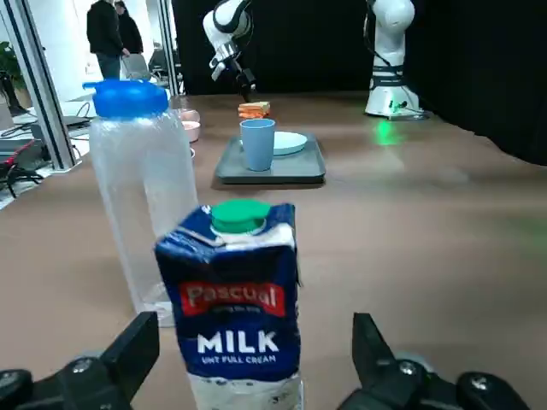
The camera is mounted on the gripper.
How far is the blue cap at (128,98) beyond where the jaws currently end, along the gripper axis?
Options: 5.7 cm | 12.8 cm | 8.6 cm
12.8 cm
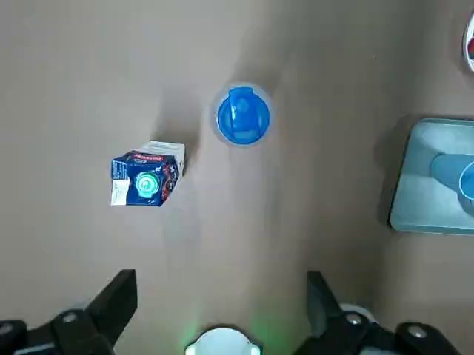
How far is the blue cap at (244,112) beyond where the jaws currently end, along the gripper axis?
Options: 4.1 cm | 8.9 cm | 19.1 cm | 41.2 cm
19.1 cm
